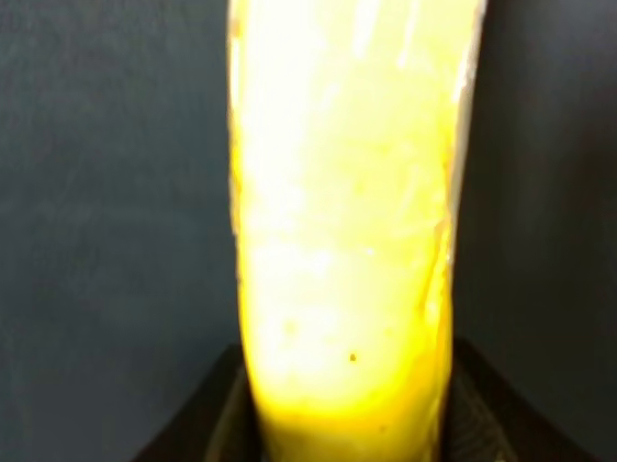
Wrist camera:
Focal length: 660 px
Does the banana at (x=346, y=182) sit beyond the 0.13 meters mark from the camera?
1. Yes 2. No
2. No
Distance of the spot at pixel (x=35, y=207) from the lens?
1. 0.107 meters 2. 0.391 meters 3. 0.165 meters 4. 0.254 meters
3. 0.165 meters
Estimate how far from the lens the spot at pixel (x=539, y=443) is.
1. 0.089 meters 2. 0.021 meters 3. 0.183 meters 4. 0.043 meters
1. 0.089 meters
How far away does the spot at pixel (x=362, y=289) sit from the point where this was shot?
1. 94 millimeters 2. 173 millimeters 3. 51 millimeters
1. 94 millimeters
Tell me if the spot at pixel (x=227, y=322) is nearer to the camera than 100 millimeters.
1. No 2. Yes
1. No
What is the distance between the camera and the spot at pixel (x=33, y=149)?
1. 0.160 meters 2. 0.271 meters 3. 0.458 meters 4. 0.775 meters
1. 0.160 meters
